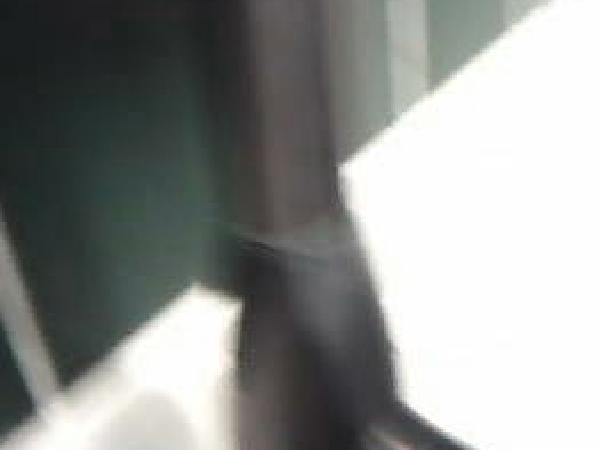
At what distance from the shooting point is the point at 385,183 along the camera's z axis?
0.349 m

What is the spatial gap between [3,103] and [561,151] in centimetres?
26.4

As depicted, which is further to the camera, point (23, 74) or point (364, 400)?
point (23, 74)

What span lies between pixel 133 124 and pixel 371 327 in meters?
0.101

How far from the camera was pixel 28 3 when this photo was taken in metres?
0.230

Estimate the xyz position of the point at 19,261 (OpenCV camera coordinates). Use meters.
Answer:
(-0.064, 0.008, 0.252)

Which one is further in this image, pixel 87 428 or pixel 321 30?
pixel 87 428

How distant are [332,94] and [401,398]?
74 mm

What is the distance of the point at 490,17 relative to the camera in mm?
383

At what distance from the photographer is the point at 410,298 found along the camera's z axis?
0.374 meters

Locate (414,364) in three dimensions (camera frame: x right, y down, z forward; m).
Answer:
(0.038, 0.047, 0.349)

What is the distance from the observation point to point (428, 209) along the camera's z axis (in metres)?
0.377

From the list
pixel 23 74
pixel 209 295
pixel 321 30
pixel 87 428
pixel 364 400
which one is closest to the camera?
pixel 321 30

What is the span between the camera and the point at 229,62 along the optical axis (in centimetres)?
16.1

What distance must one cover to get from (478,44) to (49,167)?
18.9 centimetres

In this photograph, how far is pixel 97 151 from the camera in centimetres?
26.1

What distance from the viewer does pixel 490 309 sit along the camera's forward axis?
365mm
